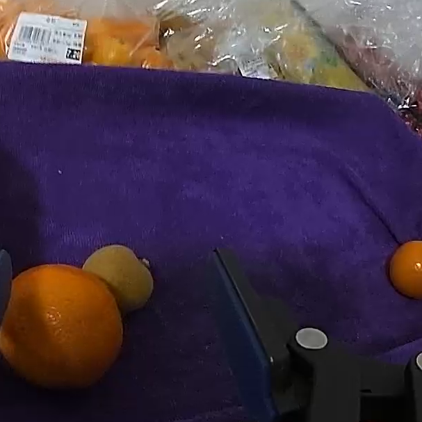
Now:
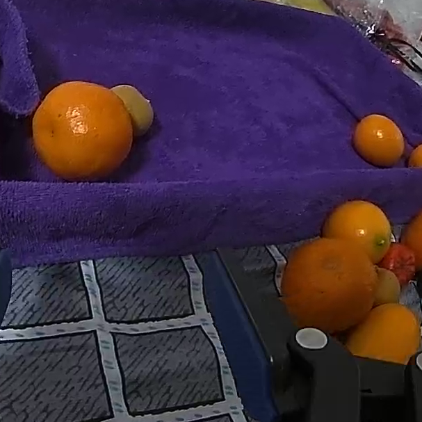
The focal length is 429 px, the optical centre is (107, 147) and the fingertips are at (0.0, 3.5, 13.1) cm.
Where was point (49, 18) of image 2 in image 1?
[30, 119]
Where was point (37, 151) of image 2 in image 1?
out of view
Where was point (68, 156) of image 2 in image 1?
[37, 373]
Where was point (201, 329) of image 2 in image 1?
out of view
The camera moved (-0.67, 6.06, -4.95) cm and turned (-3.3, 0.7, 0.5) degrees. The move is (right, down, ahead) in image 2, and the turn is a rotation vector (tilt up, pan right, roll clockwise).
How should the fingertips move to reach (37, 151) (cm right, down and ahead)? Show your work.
Same point in image 1: out of view, so can't triangulate
Estimated depth ≈ 17.9 cm
Right of the camera = (x - centre x) * depth / focal length = (37 - 107) * 17.9 / 429 = -2.9 cm
Down from the camera = (y - centre y) * depth / focal length = (151 - 147) * 17.9 / 429 = 0.2 cm
From the fingertips = (right, down, depth) - fingertips = (-2.9, 0.2, 17.9) - (0.0, 3.5, 13.1) = (-2.9, -3.3, 4.8) cm
If I closed now, would that point be between the fingertips? no
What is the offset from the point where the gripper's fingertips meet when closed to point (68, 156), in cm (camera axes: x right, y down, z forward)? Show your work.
Same point in image 1: (37, 373)
Lens distortion: too large to triangulate
Estimated depth ≈ 17.2 cm
Right of the camera = (x - centre x) * depth / focal length = (68 - 107) * 17.2 / 429 = -1.6 cm
Down from the camera = (y - centre y) * depth / focal length = (156 - 147) * 17.2 / 429 = 0.4 cm
From the fingertips = (right, down, depth) - fingertips = (-1.6, 0.4, 17.2) - (0.0, 3.5, 13.1) = (-1.6, -3.1, 4.1) cm
If I closed now, would that point be between the fingertips? no
